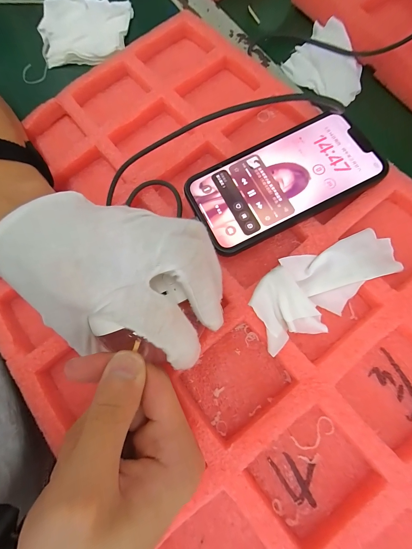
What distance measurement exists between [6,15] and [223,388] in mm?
559

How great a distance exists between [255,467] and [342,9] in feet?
1.64

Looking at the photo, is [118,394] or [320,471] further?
[320,471]

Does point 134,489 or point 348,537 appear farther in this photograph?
point 348,537

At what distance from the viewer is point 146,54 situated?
26.6 cm

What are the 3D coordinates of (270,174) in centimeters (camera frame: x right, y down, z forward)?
(5.1, -7.9, 19.8)

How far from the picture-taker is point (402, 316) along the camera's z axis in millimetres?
170

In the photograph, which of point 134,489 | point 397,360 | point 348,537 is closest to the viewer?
point 134,489

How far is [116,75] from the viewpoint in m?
0.26

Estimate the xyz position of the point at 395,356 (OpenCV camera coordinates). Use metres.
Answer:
(0.134, 0.058, 0.177)

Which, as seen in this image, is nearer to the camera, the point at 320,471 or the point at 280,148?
the point at 320,471

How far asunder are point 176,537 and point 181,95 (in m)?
0.36

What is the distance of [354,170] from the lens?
0.628 ft

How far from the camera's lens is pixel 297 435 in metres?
0.17

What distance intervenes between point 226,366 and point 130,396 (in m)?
0.08

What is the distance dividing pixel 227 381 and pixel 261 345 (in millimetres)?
37

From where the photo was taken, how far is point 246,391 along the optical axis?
0.18 metres

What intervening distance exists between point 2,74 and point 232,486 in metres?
0.60

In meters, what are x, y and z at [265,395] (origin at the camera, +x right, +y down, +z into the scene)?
(0.042, 0.086, 0.178)

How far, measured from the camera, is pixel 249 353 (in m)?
0.19

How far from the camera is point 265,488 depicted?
164 mm

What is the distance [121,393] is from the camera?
119mm

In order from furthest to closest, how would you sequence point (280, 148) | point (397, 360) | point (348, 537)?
point (280, 148) > point (397, 360) > point (348, 537)
